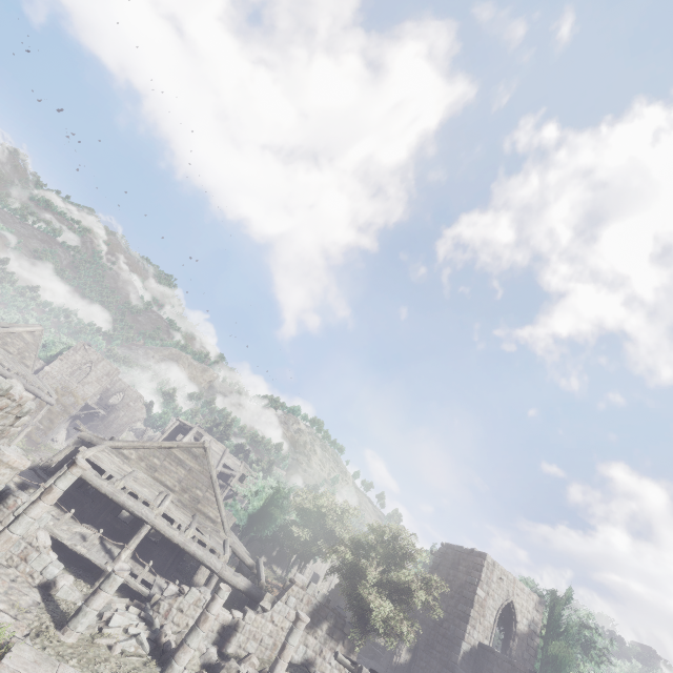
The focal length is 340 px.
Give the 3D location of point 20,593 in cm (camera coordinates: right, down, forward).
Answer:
(-1053, 857, 1121)

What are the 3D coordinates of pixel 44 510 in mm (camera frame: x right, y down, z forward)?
(-9620, 5738, 11094)

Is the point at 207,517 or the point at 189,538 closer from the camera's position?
the point at 189,538

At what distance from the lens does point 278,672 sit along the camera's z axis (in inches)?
489

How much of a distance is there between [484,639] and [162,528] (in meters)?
20.1

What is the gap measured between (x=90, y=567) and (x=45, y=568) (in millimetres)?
4522

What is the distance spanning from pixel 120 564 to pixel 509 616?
1035 inches

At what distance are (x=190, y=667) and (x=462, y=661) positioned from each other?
16079 millimetres

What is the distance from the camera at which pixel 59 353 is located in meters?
48.6

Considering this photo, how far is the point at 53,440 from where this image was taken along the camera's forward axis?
42.8 meters

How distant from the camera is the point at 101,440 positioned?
2356 cm

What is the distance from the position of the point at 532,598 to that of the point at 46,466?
1282 inches

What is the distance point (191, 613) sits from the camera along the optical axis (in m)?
13.9

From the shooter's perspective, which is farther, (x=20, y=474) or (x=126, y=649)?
(x=20, y=474)

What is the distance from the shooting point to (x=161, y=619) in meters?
13.4

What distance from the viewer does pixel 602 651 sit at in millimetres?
23109

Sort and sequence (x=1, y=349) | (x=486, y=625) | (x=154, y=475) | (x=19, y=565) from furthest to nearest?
(x=1, y=349) > (x=486, y=625) > (x=154, y=475) > (x=19, y=565)

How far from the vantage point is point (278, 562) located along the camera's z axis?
41031 mm

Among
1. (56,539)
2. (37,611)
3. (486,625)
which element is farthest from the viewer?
(486,625)

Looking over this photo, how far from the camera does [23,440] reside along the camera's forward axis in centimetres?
3369

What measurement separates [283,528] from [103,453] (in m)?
17.8

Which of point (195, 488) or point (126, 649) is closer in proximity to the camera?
point (126, 649)

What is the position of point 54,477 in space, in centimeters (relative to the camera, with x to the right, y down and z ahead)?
(-1272, 637, 1516)
